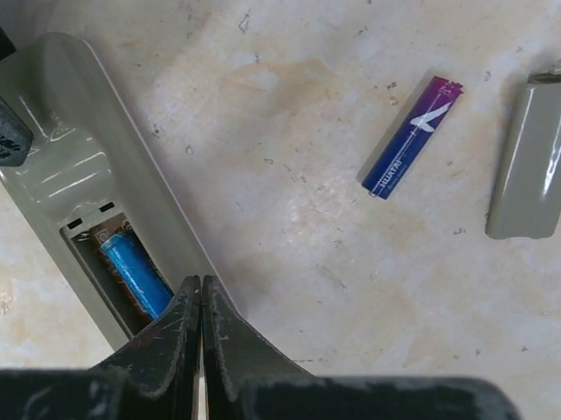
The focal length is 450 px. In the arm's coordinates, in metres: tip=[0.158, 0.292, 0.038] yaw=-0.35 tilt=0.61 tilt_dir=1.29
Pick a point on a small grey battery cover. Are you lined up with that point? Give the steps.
Small grey battery cover: at (554, 108)
Where the gripper would land, going straight down: (206, 257)
Error right in the image ≈ 0.113 m
Error up in the image ≈ 0.058 m
Image right, in the arm's axes = (cos(yaw), sin(yaw)) = (cos(-0.35), sin(-0.35)) = (0.939, -0.343)
Image up, in the arm's axes = (-sin(yaw), cos(yaw)) = (0.343, 0.939)
Move = error right × image right + error up × image up = 0.113 × (0.939, -0.343) + 0.058 × (0.343, 0.939) = (0.126, 0.016) m
Goal = tip + move = (0.158, 0.292) + (0.126, 0.016) = (0.284, 0.308) m
Length of the move = √(0.126² + 0.016²) = 0.127 m
Lined up (within 0.02 m)? 0.127 ≥ 0.02, so no
